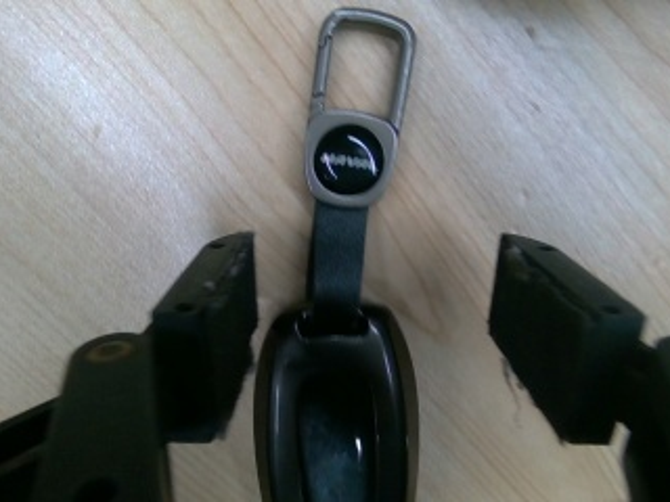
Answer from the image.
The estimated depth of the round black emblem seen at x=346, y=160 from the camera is 101mm.
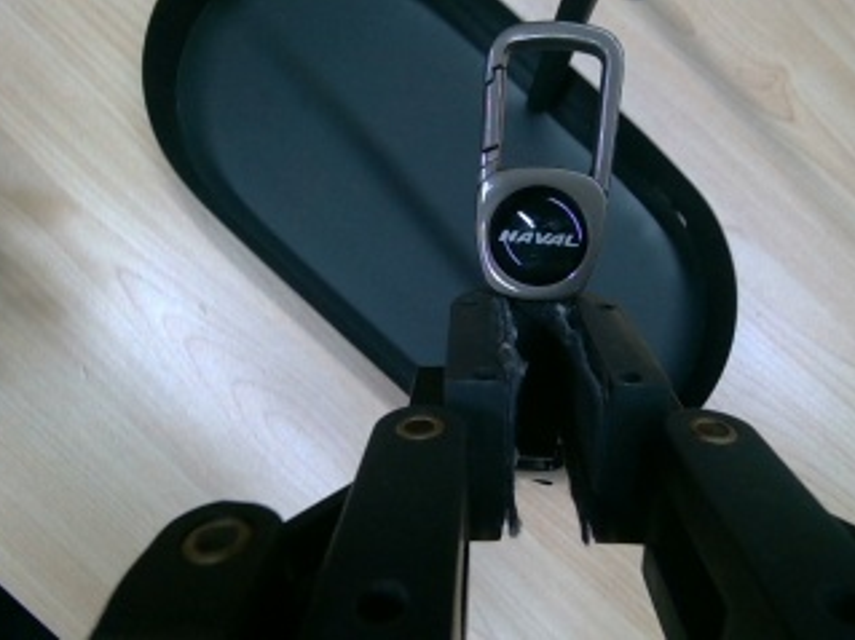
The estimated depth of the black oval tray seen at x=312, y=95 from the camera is 276mm.
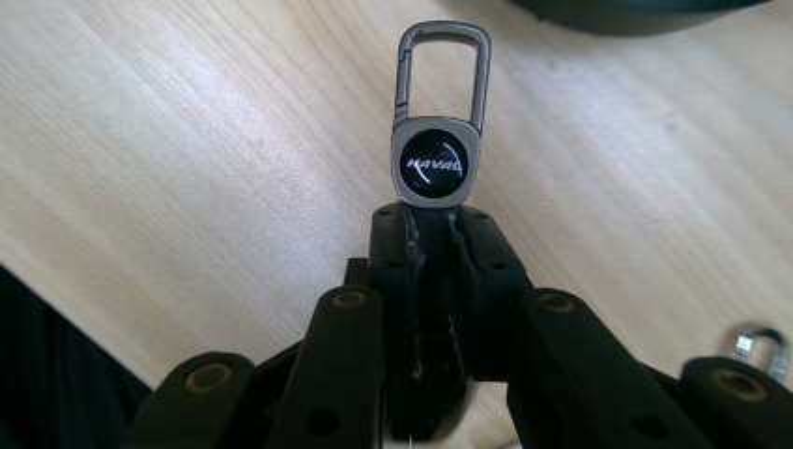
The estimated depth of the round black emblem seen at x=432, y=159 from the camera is 90mm.
